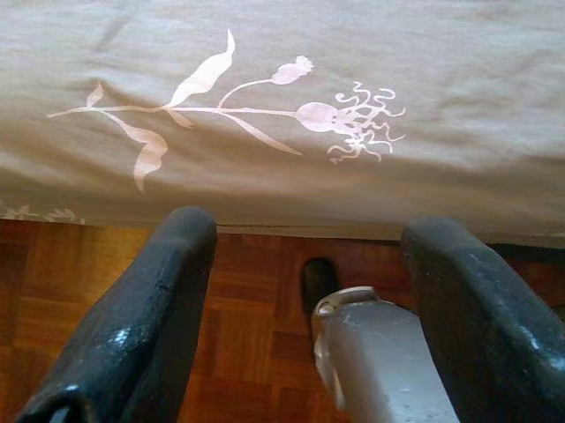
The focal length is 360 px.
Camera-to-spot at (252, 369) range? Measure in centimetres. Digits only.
69.1
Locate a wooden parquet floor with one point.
(256, 326)
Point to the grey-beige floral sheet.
(292, 79)
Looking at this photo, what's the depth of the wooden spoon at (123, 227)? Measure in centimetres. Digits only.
Not in this picture
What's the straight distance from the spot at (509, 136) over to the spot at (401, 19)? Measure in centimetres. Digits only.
10.4
